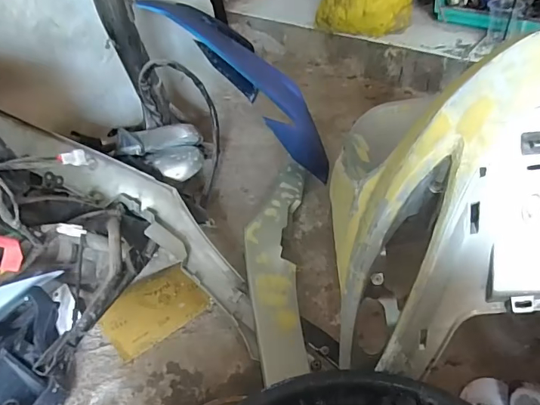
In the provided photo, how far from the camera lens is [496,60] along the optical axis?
1.342ft

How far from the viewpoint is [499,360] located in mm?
669

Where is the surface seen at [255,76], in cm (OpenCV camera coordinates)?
(-2.6, -25.1, 90.5)

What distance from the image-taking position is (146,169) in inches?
34.34

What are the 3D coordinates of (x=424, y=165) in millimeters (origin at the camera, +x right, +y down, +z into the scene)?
(163, -38, 452)

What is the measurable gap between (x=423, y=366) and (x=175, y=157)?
24.45 inches

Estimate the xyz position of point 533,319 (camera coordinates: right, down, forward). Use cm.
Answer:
(46.2, 20.6, 72.5)

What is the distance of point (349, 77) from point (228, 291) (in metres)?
0.894

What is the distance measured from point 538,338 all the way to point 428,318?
366mm

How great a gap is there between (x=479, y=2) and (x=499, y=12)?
138 mm

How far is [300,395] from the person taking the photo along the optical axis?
490 mm

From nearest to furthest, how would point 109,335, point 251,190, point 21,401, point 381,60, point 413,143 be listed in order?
point 413,143, point 21,401, point 109,335, point 251,190, point 381,60

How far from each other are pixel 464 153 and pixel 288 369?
420 mm

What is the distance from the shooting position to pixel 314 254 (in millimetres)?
894

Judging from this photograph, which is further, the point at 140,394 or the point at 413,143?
the point at 140,394

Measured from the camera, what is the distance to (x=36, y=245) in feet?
1.959

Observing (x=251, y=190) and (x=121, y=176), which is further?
(x=251, y=190)

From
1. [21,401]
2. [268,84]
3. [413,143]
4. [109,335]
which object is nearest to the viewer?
[413,143]

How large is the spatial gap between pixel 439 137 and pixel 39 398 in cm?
69.2

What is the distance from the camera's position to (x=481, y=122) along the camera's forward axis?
0.413 meters

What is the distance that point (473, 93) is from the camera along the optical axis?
0.418m

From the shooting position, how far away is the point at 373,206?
50.8cm

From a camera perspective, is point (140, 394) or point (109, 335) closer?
point (140, 394)
